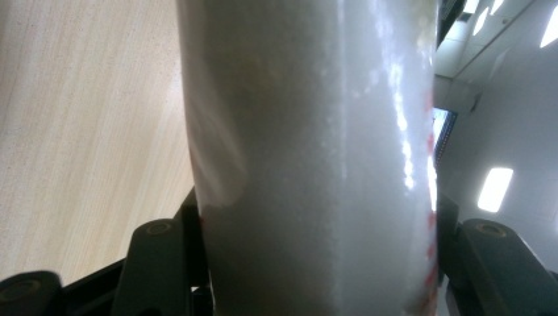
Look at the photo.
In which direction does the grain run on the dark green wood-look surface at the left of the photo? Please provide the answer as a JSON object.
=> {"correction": "The wood-look surface at the left is light beige, not dark green.", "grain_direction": "roughly vertical, with a slight slant"}
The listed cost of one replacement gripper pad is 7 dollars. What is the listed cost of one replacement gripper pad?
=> The listed cost of one replacement gripper pad is 7 dollars.
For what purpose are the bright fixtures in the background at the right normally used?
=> They are normally used to illuminate a room.
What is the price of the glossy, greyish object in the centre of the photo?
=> The price of that object cannot be determined from the photo.
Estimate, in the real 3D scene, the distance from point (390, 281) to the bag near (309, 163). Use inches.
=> approx. 1.3 inches
